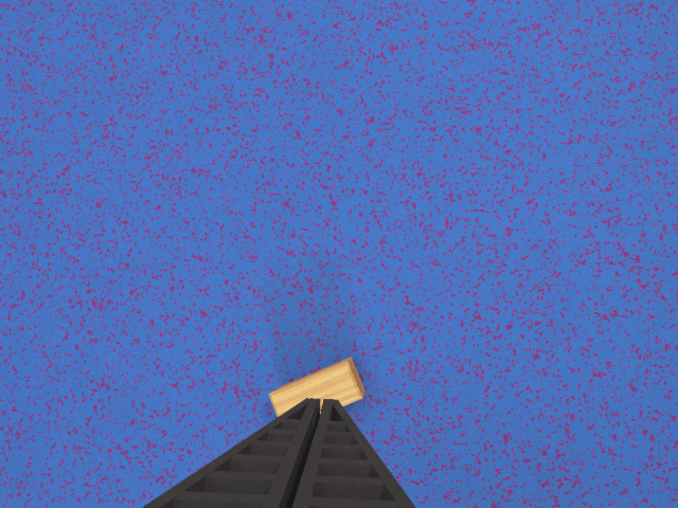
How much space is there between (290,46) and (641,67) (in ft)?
0.70

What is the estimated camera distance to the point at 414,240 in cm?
30.3

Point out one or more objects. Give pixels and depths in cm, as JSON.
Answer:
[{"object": "block", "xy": [321, 386], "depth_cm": 26.9}]

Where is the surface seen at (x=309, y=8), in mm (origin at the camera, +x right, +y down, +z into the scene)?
(-18, -157, 328)

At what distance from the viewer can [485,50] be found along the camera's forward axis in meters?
0.31

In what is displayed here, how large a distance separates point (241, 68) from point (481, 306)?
0.691ft

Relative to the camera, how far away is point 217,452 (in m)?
0.30

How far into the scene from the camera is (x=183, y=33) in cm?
33.5

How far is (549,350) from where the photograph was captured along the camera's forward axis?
0.944ft

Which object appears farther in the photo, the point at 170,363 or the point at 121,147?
the point at 121,147

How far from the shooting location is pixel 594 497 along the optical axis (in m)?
0.28

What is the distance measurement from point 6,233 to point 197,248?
125mm

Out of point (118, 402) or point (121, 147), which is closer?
point (118, 402)

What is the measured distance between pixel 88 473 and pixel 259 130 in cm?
22.9

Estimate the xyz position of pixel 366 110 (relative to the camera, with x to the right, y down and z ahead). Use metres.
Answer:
(0.017, -0.089, 0.316)

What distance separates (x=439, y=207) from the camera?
30.4 cm

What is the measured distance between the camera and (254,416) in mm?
300

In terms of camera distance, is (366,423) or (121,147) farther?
(121,147)
